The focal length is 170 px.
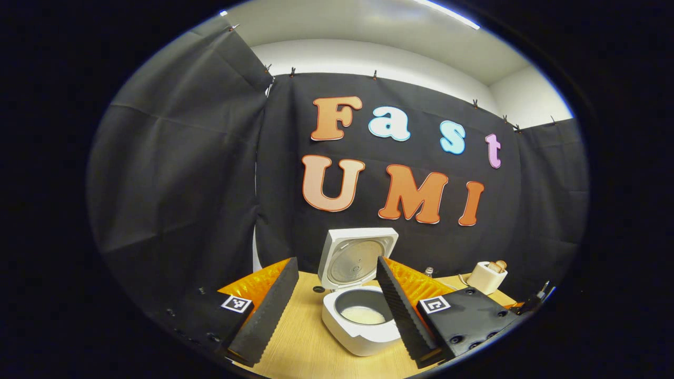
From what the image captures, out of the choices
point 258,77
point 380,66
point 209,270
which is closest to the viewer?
point 209,270

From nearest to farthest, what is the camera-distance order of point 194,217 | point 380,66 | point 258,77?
point 194,217, point 258,77, point 380,66

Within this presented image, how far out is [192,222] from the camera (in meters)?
0.465

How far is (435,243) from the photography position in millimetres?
809

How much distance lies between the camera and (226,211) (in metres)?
0.684

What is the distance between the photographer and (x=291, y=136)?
3.002 ft

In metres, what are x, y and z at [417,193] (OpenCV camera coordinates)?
(0.432, 0.013, 0.810)

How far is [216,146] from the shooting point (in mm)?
567

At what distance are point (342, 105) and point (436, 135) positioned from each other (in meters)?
0.583

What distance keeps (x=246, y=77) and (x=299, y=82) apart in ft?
1.222

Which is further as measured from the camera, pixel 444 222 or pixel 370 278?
pixel 444 222

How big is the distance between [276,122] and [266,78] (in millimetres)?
380

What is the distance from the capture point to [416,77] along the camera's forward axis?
80.7 centimetres

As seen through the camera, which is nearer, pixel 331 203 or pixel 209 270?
pixel 209 270

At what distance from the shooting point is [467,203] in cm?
77.3

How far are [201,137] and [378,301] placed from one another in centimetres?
94.8

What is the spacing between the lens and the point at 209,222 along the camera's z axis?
56.5cm

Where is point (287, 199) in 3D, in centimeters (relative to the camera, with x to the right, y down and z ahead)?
(-28.0, 5.6, 95.0)

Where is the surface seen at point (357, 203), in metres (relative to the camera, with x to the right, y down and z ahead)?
(0.113, 0.074, 0.863)

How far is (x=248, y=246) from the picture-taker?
886mm

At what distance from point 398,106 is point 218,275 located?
55.55 inches

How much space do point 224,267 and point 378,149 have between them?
1.059 metres

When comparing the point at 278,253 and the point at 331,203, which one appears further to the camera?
the point at 278,253
